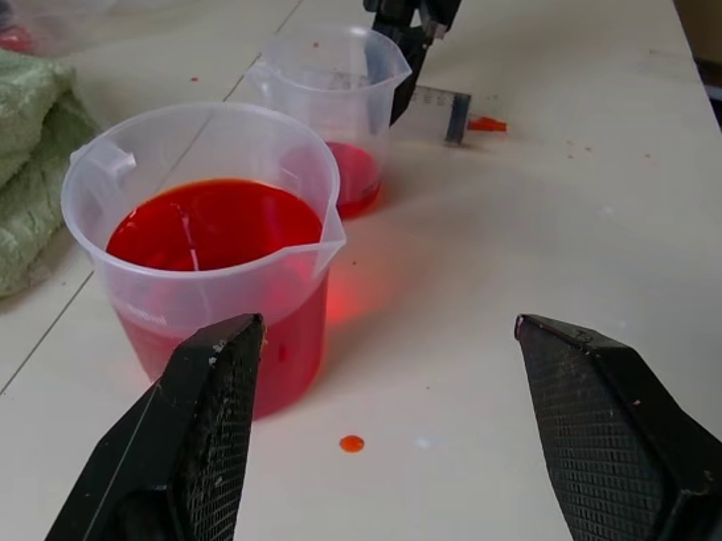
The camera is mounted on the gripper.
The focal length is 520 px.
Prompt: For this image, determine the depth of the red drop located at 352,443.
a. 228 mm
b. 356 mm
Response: a. 228 mm

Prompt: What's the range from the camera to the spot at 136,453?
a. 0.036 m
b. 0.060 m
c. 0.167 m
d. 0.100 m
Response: b. 0.060 m

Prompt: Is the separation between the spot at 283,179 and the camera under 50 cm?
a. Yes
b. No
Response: a. Yes

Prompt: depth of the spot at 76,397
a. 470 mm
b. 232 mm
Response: b. 232 mm

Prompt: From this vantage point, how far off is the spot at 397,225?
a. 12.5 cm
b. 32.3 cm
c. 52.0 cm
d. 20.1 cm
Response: b. 32.3 cm

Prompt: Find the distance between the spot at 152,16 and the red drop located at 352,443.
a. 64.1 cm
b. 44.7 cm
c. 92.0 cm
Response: b. 44.7 cm

